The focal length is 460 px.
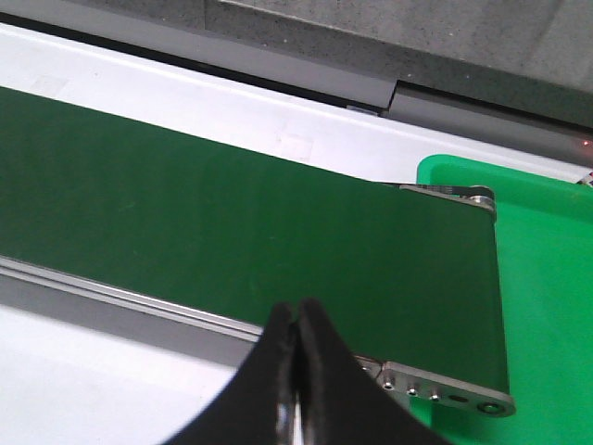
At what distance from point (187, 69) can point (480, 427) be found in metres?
0.469

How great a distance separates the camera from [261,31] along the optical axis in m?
0.486

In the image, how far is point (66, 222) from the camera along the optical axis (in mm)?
303

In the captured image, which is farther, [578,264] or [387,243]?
[578,264]

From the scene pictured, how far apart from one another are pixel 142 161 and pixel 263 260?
0.126m

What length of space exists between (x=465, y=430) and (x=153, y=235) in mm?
251

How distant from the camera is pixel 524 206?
463 mm

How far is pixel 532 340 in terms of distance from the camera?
1.206 ft

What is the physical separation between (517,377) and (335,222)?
7.07 inches

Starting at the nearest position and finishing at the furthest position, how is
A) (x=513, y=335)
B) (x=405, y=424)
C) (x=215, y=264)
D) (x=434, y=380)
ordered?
(x=405, y=424) → (x=434, y=380) → (x=215, y=264) → (x=513, y=335)

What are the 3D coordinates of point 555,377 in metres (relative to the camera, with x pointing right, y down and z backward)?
(0.199, 0.126, -0.349)

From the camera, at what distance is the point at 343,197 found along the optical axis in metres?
0.352

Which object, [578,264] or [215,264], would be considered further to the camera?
[578,264]

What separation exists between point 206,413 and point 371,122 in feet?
1.607

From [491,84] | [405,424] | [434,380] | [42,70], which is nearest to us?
[405,424]

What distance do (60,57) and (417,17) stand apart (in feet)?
1.330

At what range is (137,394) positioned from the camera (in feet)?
0.996

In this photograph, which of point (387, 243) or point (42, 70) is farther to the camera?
point (42, 70)

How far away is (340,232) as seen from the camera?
0.330 metres

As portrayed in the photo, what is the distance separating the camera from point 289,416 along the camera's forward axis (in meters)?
0.069

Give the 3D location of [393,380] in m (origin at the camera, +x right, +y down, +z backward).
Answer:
(0.059, 0.100, -0.271)

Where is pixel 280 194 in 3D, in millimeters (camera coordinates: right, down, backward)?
(-10, -13, -345)

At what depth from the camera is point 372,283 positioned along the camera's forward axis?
30.6cm
